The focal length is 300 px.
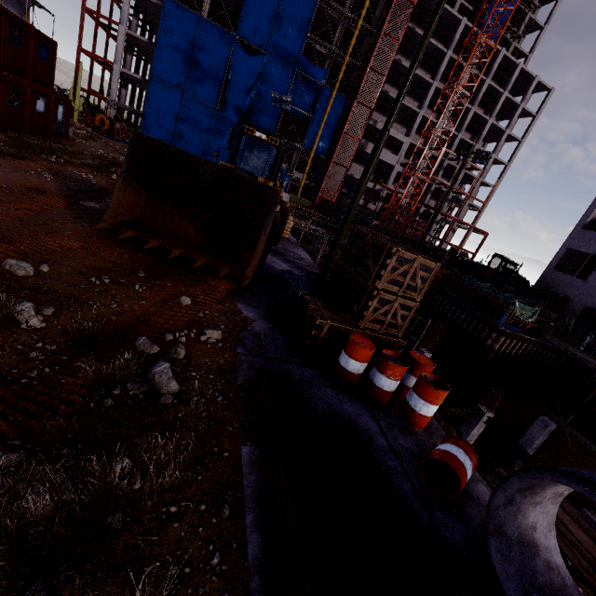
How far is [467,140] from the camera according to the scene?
49.0 metres

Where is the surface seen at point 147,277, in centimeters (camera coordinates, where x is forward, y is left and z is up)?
(671, 339, 47)

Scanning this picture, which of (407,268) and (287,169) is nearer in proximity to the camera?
(407,268)

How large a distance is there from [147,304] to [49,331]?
1.69m

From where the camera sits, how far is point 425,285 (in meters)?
6.34

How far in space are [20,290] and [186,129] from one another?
135ft

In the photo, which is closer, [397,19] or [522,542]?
[522,542]

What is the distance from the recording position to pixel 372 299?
629 cm

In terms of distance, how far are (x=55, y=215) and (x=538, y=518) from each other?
1154 centimetres

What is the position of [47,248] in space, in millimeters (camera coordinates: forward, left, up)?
(5922, 4969, 990)

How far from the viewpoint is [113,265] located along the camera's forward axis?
262 inches

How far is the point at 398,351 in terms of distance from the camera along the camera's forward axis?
6.84 metres

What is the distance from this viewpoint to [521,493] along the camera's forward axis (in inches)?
138

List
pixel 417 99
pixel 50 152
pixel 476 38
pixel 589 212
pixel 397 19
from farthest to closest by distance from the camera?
pixel 417 99 → pixel 397 19 → pixel 476 38 → pixel 589 212 → pixel 50 152

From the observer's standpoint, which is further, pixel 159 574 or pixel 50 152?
pixel 50 152

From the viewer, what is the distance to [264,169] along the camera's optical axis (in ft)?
41.2

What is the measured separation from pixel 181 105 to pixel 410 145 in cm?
3532

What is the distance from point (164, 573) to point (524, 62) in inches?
2897

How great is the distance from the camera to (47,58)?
53.8ft

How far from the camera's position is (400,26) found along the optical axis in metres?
40.3

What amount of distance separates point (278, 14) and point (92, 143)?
28180 millimetres

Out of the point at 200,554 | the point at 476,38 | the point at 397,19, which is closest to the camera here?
the point at 200,554

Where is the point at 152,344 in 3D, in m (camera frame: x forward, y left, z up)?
(4.78, 2.34, -0.74)
